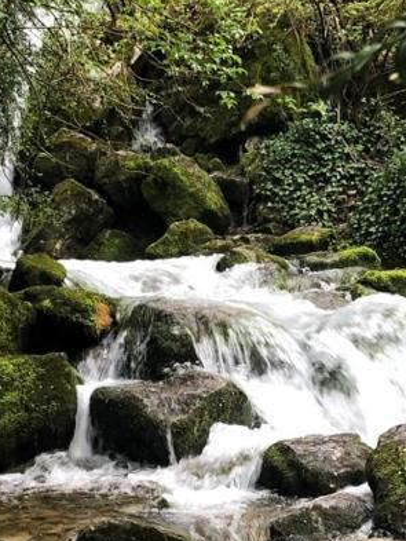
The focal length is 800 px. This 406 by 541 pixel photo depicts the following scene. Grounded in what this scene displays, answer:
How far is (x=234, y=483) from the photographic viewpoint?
7.48m

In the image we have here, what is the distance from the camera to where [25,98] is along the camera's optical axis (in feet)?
29.2

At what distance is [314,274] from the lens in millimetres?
13680

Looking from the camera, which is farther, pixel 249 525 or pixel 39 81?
pixel 39 81

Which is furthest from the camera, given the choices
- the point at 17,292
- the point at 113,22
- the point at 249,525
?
the point at 17,292

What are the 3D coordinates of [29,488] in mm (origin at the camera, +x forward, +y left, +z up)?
(7620, 1624, -2048)

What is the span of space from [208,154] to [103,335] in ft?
31.4

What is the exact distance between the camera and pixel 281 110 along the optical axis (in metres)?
16.6

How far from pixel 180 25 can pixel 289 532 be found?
540 centimetres

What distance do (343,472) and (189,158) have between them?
38.4ft

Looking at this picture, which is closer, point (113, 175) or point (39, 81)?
point (39, 81)

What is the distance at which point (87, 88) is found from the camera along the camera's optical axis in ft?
29.5

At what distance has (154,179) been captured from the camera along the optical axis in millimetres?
16634

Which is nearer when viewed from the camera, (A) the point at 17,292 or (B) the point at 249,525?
(B) the point at 249,525

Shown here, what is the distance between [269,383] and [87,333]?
2363 mm

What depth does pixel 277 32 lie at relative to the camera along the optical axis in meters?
18.5

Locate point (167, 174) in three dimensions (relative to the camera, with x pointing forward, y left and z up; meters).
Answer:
(16.52, 0.72, 1.98)

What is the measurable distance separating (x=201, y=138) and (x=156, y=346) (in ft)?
33.7

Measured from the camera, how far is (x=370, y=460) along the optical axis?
268 inches

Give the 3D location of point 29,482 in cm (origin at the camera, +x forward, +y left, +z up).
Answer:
(780, 166, -204)

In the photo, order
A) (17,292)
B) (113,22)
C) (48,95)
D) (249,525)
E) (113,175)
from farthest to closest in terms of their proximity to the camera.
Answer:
(113,175) > (17,292) > (48,95) > (113,22) > (249,525)

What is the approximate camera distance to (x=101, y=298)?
10.7 meters

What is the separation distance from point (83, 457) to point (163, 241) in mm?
7440
